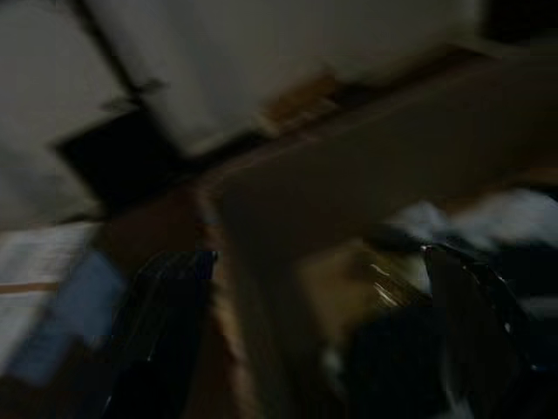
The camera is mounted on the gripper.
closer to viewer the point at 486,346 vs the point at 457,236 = the point at 486,346
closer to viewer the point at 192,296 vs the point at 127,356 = the point at 127,356
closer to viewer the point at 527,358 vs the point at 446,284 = the point at 527,358
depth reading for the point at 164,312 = 2.8 in
